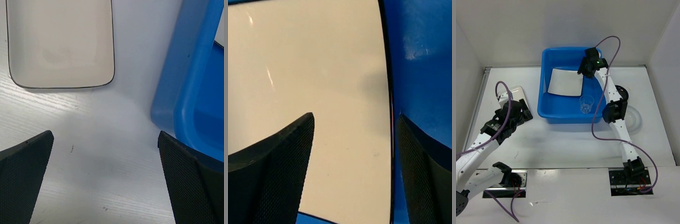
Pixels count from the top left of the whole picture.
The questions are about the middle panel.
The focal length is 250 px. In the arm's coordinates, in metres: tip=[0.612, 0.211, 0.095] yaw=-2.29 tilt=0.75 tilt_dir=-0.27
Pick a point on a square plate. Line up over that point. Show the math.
Square plate: pixel (289, 82)
Going straight down, the gripper lands at: (383, 97)
Gap right in the picture ≈ -0.087 m
Gap up in the picture ≈ 0.007 m
Picture right, in the arm's axes = (cos(yaw), sin(yaw)) = (cos(-2.29), sin(-2.29)) = (-0.659, -0.752)
Picture up, in the arm's axes = (-sin(yaw), cos(yaw)) = (0.752, -0.659)
Move = gap right × picture right + gap up × picture up = -0.087 × (-0.659, -0.752) + 0.007 × (0.752, -0.659) = (0.063, 0.061) m
Target = tip + move = (0.612, 0.211) + (0.063, 0.061) = (0.675, 0.272) m
Length of the move = √(0.063² + 0.061²) = 0.088 m
Already lined up (within 0.02 m)? 0.088 ≥ 0.02, so no
